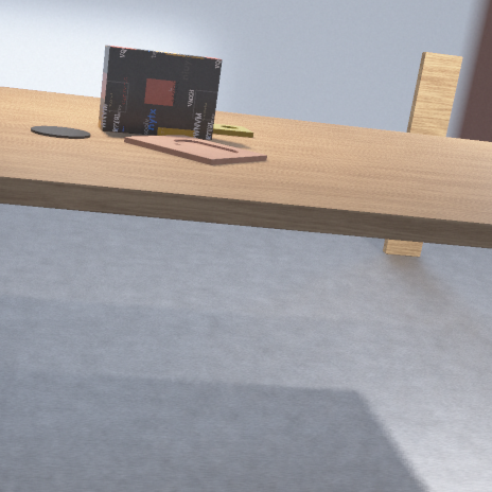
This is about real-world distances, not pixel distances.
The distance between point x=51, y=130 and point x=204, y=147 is 236 millimetres.
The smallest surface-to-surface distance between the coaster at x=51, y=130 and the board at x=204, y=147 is 54 millimetres.
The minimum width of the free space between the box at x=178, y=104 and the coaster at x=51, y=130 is 52 millimetres.
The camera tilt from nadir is 75 degrees.
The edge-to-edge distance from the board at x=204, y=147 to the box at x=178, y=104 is 26 millimetres.
